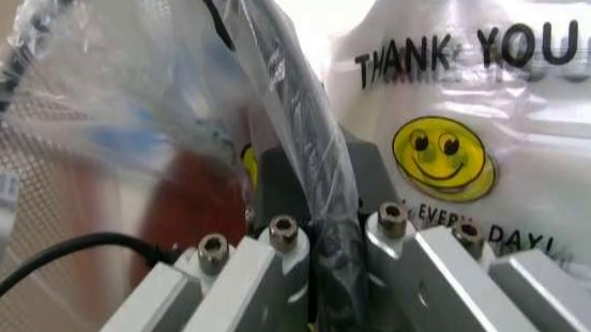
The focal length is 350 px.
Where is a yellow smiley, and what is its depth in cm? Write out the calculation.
Position in the image: (440, 154)
Edge pixels: (409, 180), (478, 139)
Size in the image = √((478 − 409)² + (180 − 139)²) = 80 px
Physical size ≈ 8.6 cm
Distance = focal length × physical size / size in the image = 350 × 8.6 / 80 = 37.6 cm
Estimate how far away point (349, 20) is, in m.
0.384
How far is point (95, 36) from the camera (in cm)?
15.7
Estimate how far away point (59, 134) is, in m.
0.184
